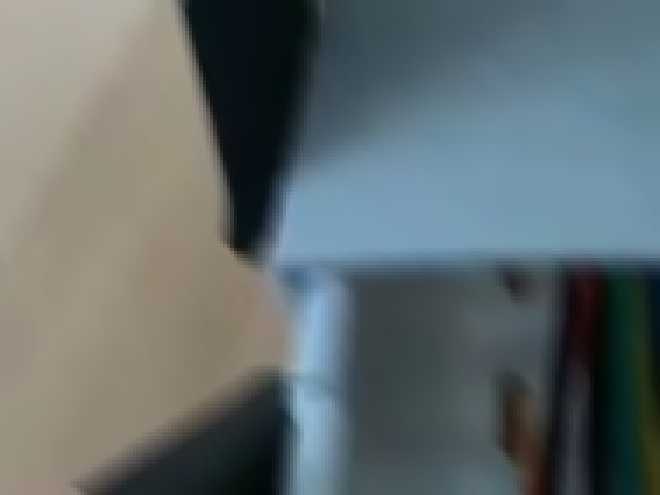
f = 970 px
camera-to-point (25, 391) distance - 7.3 inches.
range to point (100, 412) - 7.1 inches.
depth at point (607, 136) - 4.2 inches.
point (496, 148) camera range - 4.2 inches.
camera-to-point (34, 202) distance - 8.6 inches.
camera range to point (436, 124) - 4.3 inches.
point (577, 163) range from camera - 4.1 inches.
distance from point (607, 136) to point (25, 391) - 4.9 inches.
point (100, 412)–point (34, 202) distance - 2.3 inches.
